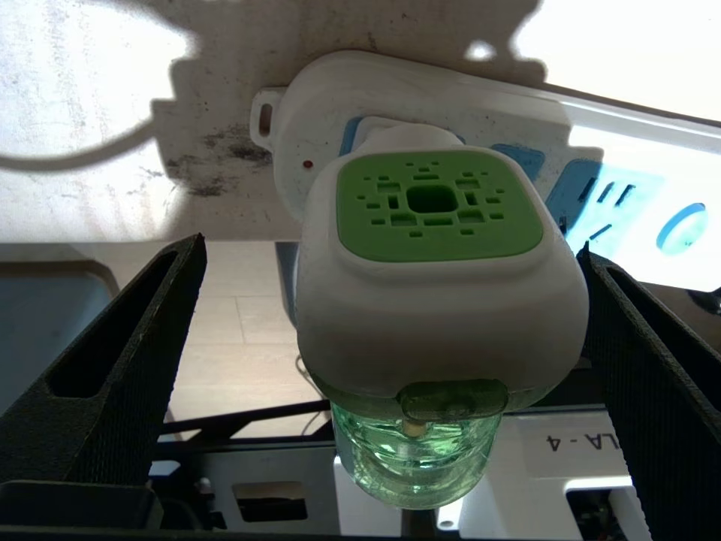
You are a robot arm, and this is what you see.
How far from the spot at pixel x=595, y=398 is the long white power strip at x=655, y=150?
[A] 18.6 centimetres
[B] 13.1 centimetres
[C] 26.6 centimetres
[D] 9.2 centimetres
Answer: C
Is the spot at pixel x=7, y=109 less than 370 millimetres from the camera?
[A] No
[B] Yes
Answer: B
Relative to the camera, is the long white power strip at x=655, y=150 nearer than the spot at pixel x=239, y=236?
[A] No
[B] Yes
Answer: B
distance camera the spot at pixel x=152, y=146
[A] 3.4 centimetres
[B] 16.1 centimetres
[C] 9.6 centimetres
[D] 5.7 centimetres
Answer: B
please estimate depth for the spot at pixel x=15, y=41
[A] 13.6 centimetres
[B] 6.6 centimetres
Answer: A
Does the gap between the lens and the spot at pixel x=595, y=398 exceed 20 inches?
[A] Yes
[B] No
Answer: B
